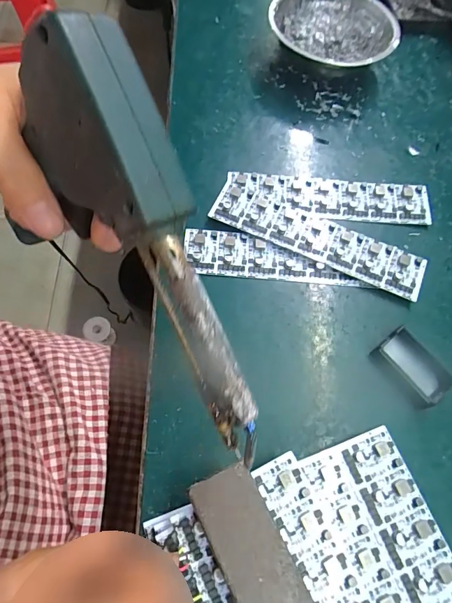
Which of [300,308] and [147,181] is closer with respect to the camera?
[147,181]

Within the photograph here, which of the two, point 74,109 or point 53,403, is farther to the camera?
point 53,403

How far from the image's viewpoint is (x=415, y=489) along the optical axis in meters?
0.24

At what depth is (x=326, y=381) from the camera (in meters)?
0.28

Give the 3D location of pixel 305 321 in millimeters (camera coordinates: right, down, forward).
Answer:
(60, 15, 296)

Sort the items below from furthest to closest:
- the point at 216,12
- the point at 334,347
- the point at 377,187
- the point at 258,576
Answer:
1. the point at 216,12
2. the point at 377,187
3. the point at 334,347
4. the point at 258,576

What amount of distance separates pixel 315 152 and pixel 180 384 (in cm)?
24.6

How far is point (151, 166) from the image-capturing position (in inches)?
5.50

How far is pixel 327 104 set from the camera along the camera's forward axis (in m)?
0.39

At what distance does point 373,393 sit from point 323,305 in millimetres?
74

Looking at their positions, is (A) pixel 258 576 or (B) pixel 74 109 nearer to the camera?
(B) pixel 74 109

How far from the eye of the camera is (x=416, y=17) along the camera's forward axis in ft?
1.47

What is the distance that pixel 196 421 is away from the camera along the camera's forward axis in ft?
0.85

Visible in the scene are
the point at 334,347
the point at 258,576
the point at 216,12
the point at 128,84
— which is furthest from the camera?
the point at 216,12

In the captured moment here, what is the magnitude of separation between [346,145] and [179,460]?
1.029 ft

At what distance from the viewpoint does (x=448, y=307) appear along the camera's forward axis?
308 mm

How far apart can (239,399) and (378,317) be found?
185 millimetres

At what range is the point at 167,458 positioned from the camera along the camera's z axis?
25.0cm

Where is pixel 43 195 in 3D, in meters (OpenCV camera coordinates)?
(-0.083, -0.048, 0.177)

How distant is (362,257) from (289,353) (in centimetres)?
10.0

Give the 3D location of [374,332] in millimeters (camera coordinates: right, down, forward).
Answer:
(112, 24, 297)

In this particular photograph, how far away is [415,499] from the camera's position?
0.24 metres

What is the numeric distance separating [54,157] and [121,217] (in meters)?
0.06
